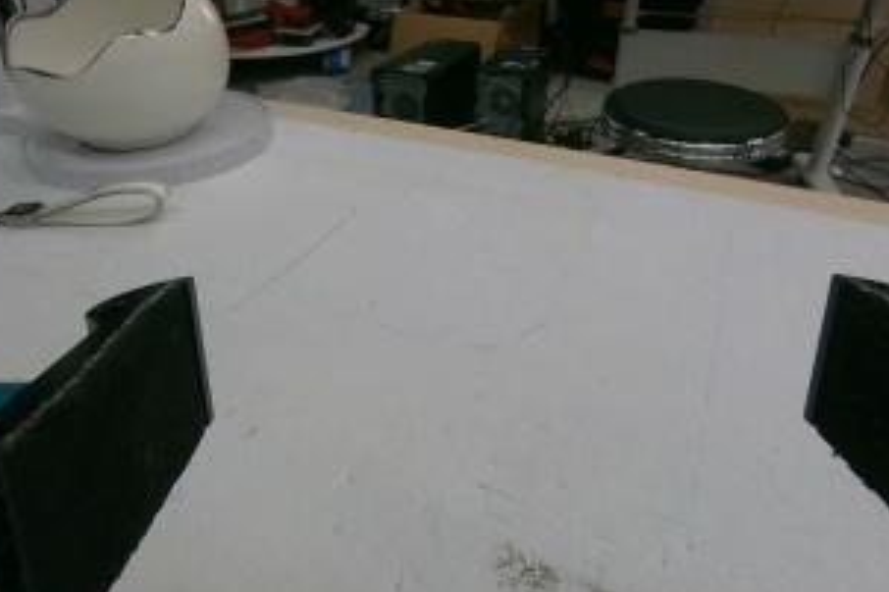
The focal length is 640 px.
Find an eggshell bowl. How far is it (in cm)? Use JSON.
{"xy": [116, 57], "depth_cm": 36.4}
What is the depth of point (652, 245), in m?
0.342
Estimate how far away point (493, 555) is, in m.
0.190
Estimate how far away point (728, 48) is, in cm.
170.6
